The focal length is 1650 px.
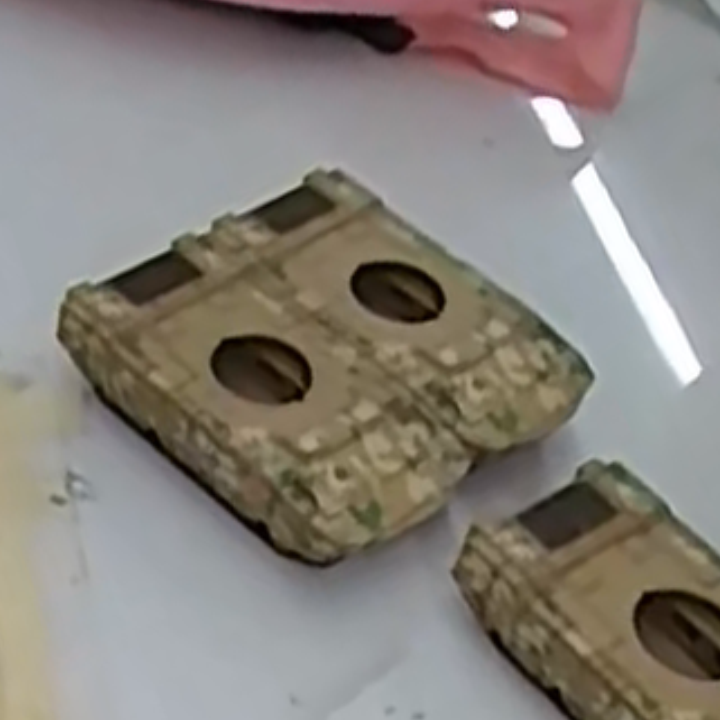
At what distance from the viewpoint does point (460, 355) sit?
41.0 centimetres

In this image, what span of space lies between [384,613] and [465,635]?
1.9 centimetres

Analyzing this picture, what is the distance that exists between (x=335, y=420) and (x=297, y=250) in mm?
63

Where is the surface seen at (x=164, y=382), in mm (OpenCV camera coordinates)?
(-45, 5, 380)

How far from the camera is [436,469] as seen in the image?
384 mm

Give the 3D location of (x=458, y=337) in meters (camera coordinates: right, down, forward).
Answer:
(0.024, -0.005, 0.414)

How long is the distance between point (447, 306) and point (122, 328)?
85 mm

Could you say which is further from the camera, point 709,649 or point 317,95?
point 317,95

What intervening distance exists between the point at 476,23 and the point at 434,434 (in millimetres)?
202

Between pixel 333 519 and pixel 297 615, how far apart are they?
0.084 feet

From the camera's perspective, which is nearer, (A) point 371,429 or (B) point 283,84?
(A) point 371,429

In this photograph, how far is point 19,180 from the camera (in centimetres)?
53.2

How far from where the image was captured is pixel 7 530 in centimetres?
36.3

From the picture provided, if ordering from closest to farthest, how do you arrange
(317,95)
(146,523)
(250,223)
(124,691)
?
(124,691) < (146,523) < (250,223) < (317,95)

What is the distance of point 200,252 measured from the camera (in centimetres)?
41.4

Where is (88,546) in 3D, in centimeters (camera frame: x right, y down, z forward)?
(-6.2, 4.2, 37.1)

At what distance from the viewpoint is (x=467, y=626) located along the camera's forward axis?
374 mm

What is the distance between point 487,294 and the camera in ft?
1.402

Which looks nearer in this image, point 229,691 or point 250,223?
point 229,691

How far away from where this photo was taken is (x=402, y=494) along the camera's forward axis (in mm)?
376

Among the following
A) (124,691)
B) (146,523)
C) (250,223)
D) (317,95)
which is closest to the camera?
(124,691)

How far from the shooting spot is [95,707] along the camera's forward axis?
0.337m

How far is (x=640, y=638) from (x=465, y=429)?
0.066 meters
